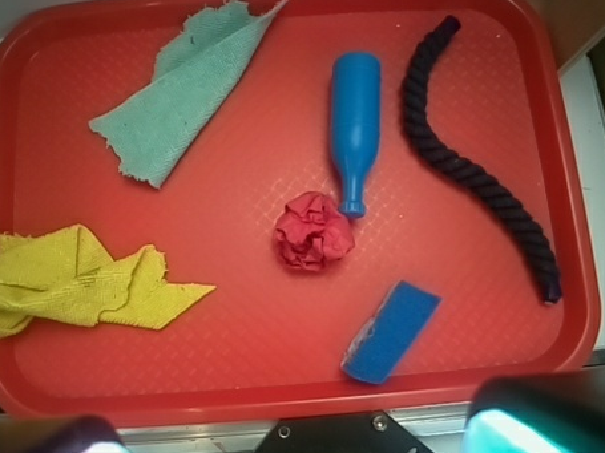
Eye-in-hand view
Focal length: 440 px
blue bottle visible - Y
